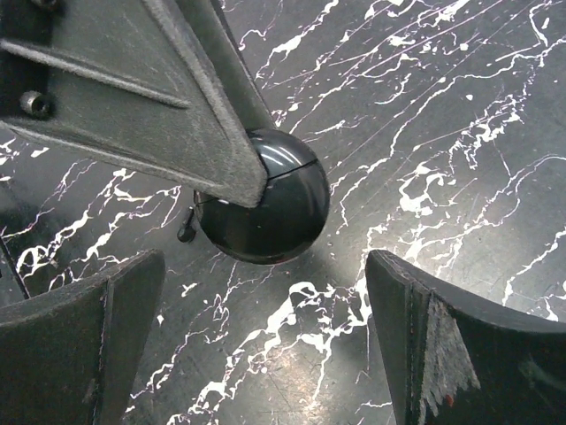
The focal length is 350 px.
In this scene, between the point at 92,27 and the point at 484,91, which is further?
the point at 484,91

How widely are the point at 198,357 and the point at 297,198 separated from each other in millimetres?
215

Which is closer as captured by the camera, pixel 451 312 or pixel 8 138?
pixel 451 312

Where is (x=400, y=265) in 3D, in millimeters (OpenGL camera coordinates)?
(40, -17, -119)

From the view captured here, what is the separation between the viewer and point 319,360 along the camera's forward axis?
25.8 cm

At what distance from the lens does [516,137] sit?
0.267m

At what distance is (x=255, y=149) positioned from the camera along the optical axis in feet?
0.369

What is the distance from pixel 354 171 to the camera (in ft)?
0.946

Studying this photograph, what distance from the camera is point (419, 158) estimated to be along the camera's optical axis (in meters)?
0.279

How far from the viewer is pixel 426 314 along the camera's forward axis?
0.091m

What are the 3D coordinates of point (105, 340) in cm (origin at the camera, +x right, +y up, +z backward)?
(-5.0, -3.5, -9.6)

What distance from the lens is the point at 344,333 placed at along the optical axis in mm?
259

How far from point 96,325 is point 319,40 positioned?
1.041ft

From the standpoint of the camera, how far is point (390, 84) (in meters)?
0.301

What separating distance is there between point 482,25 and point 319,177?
0.930ft

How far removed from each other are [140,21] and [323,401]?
0.253 m

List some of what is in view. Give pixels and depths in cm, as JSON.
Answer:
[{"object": "case", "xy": [274, 208], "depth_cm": 11.4}]

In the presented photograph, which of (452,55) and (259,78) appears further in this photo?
(259,78)
